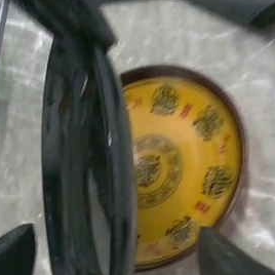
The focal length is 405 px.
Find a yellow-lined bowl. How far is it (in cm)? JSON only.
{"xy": [188, 172], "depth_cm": 27.5}
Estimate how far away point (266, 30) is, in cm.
29.9
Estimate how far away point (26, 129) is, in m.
0.375
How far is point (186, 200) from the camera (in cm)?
26.9
